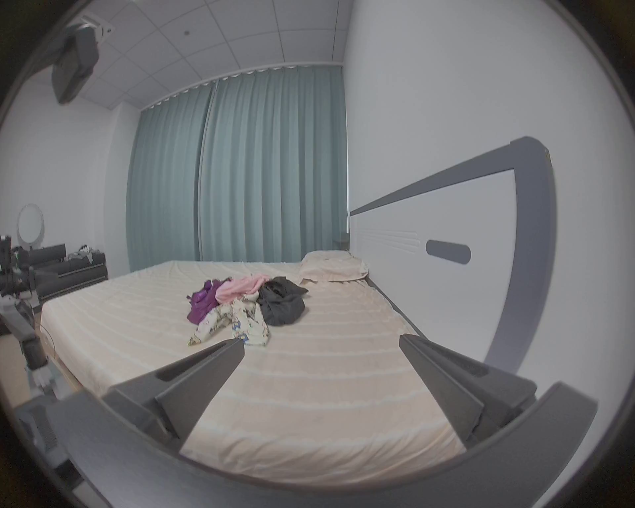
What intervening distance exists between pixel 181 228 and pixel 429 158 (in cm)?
246.2

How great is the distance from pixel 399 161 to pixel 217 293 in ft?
2.782

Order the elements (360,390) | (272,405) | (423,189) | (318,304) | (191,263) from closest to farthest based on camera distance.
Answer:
(272,405), (360,390), (423,189), (318,304), (191,263)

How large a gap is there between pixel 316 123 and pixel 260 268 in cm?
169.9

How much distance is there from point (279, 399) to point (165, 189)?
2.675 metres

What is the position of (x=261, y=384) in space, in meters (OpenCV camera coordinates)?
(-0.118, 0.280, 0.305)

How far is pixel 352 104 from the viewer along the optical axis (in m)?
1.279

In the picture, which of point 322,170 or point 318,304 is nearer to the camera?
point 318,304

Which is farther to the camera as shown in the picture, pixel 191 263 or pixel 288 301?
pixel 191 263

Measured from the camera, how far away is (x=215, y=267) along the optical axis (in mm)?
1348

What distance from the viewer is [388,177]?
0.691 m

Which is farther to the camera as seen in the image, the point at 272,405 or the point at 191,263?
the point at 191,263

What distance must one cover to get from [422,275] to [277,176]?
5.694ft

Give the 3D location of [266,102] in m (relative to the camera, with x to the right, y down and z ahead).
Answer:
(-0.611, -1.847, 1.606)

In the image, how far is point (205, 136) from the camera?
64.24 inches

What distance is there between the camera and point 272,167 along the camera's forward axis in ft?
5.656

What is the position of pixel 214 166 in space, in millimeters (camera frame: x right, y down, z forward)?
(-1204, -1042, 1704)

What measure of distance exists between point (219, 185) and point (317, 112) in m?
1.428

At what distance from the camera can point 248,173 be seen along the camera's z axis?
173.2 centimetres

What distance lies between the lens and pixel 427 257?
429 millimetres

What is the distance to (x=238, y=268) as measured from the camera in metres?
1.344

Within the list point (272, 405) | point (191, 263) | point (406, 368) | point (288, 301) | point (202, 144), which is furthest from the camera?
point (202, 144)

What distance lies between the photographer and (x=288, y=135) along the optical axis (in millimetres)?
1677
